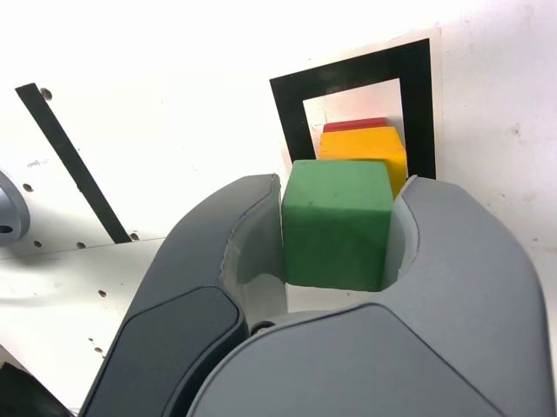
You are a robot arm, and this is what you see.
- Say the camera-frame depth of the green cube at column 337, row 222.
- 10.9 centimeters
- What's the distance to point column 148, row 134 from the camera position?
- 25.6 centimeters
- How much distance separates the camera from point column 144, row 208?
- 29.6 centimeters
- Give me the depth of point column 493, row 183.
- 23.3 centimeters
